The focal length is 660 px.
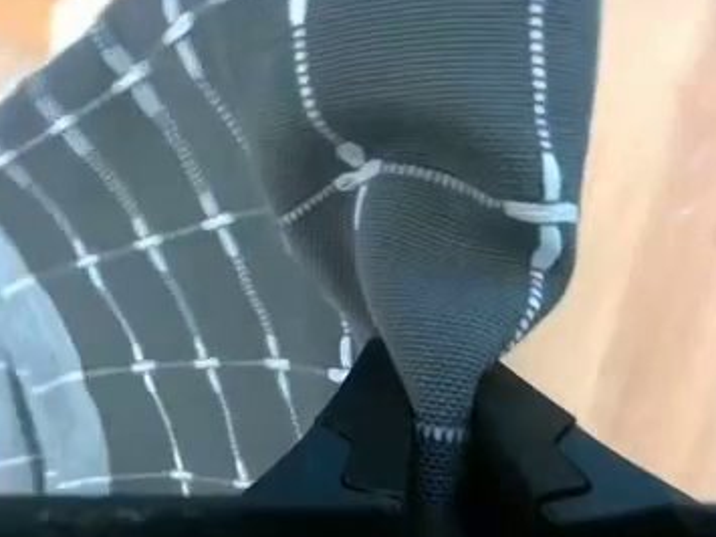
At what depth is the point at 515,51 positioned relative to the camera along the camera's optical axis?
0.090 meters

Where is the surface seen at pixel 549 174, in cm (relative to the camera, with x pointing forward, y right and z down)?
(8.9, 2.6, -1.3)

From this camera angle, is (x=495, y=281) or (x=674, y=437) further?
(x=674, y=437)

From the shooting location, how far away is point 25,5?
224mm

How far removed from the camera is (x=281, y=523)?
3.5 cm

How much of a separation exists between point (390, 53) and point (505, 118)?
0.020 meters

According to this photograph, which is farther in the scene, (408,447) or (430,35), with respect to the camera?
(430,35)

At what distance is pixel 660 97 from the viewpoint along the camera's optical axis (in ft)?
0.787

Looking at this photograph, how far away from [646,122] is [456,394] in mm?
195

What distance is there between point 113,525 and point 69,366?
205 millimetres

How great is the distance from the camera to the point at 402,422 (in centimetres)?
7.5

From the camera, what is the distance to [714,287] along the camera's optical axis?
0.246 meters

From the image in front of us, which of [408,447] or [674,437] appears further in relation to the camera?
[674,437]

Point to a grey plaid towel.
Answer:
[200, 235]

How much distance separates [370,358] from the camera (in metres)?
0.094

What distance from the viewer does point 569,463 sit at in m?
0.065

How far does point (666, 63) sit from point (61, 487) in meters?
0.264

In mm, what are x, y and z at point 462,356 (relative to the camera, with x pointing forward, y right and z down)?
(83, 13, 11)
